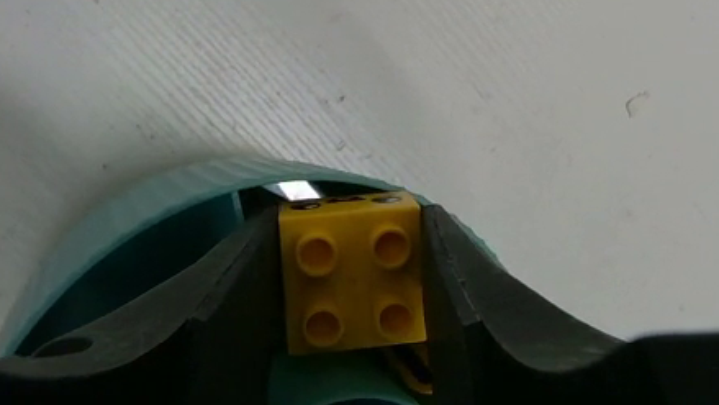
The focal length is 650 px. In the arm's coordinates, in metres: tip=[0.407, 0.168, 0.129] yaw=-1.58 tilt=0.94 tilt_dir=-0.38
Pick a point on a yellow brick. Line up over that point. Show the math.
Yellow brick: pixel (351, 251)
Where the gripper would land: (352, 221)
Error right in the picture ≈ -0.005 m
Error up in the picture ≈ -0.005 m
Picture right, in the arm's axes = (cos(yaw), sin(yaw)) = (cos(-1.58), sin(-1.58)) = (-0.009, -1.000)
Picture up, in the arm's axes = (-sin(yaw), cos(yaw)) = (1.000, -0.009)
Move = error right × picture right + error up × picture up = -0.005 × (-0.009, -1.000) + (-0.005) × (1.000, -0.009) = (-0.005, 0.005) m
Goal = tip + move = (0.407, 0.168) + (-0.005, 0.005) = (0.402, 0.173) m
Distance to move = √((-0.005)² + 0.005²) = 0.007 m
Lined up to begin with (within 0.02 m)? 0.007 < 0.02, so yes
